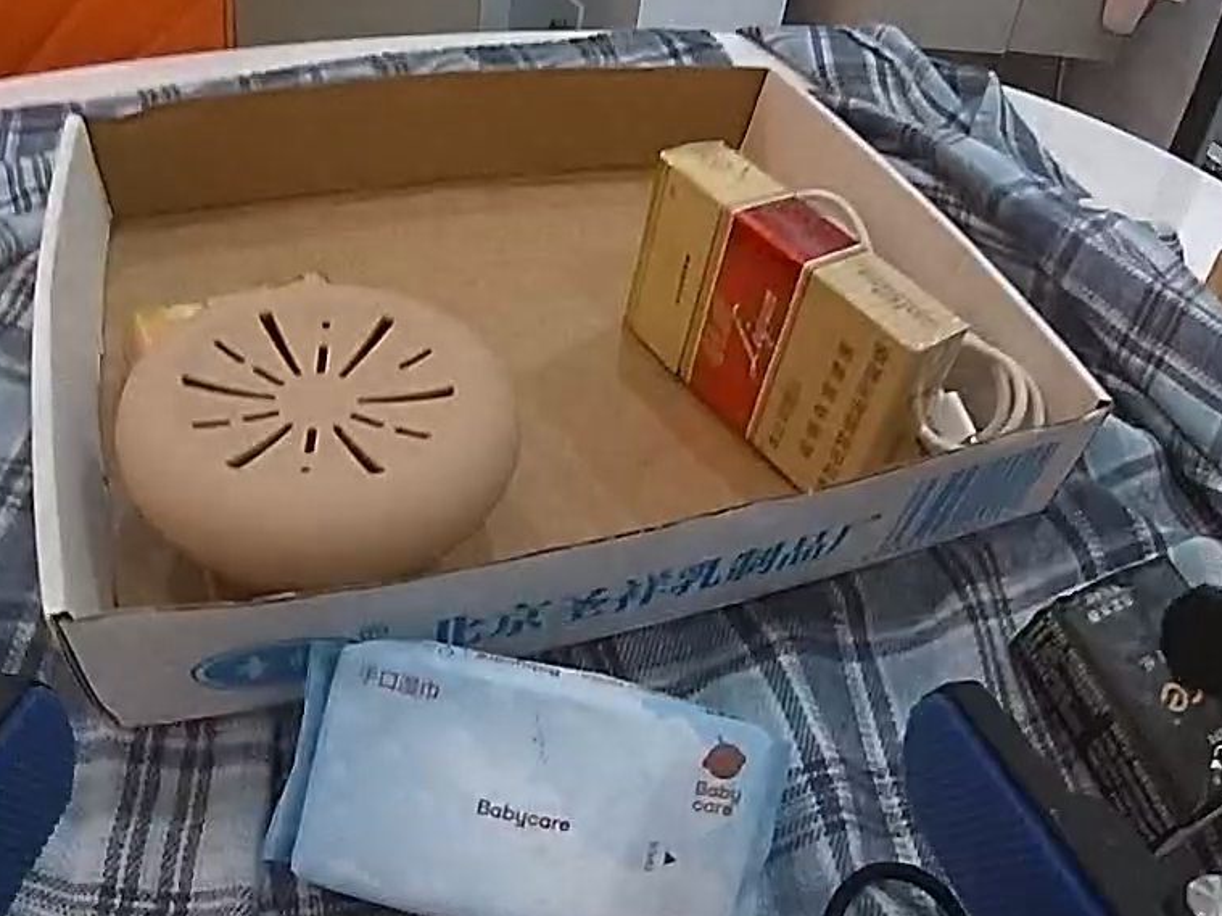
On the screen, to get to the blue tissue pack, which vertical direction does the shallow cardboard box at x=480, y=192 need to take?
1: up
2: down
2
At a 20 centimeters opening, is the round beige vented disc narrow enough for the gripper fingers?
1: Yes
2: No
1
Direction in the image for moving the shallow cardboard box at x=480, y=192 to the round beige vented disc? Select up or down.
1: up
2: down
2
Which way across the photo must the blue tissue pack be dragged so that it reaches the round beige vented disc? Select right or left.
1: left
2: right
1
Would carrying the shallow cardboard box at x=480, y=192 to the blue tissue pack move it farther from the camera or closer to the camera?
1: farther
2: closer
2
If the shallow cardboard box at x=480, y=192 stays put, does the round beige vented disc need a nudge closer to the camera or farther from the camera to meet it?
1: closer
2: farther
2
